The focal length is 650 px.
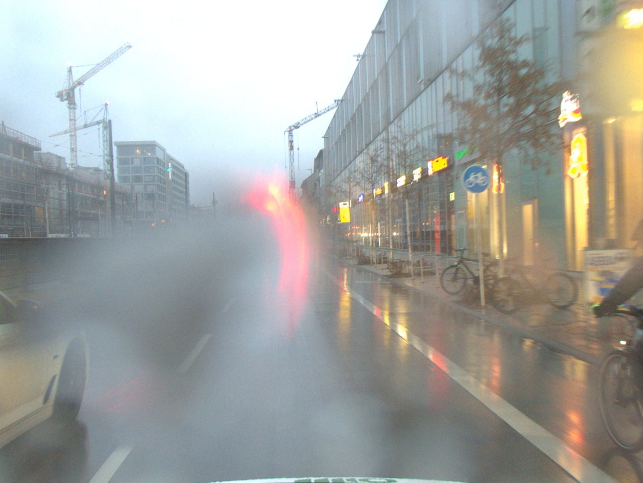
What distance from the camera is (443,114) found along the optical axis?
1387 centimetres

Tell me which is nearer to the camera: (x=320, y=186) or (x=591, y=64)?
(x=591, y=64)

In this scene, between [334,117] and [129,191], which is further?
[129,191]

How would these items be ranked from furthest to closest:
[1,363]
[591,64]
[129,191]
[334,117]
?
[129,191] > [334,117] > [591,64] > [1,363]

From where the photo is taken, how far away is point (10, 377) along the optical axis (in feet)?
13.7

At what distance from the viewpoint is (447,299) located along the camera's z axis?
14.1 metres

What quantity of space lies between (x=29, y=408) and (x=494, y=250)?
436 inches

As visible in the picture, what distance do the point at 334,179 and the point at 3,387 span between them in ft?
127

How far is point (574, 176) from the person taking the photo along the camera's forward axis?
9422 mm

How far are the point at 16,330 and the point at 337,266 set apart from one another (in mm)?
38103

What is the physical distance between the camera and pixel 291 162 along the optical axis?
4223cm

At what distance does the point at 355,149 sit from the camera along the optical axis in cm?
4218

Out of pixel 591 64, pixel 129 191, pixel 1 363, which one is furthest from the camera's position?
pixel 129 191

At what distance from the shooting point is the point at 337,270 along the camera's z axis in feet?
140

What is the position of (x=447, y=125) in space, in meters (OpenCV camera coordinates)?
(2.71, -2.37, 13.93)

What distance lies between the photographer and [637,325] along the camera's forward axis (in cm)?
422

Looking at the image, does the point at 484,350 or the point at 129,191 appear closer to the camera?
the point at 484,350

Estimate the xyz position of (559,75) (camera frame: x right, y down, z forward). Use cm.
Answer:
(340, -226, 930)

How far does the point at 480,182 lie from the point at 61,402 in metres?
10.8

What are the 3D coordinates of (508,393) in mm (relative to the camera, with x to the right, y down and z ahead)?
(3877, 2991, 13542)

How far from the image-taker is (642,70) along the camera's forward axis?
30.1 feet

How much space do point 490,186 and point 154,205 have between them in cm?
5309

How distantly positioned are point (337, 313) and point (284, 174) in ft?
30.6
